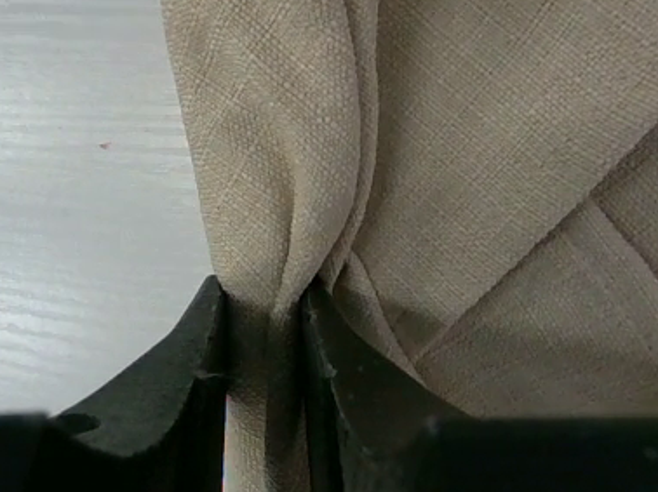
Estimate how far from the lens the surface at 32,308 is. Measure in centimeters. 18.6
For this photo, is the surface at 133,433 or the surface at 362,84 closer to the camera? surface at 133,433
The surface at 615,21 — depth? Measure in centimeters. 11.6
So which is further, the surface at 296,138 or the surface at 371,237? surface at 371,237
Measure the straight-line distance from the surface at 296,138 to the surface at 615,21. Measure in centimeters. 5.7
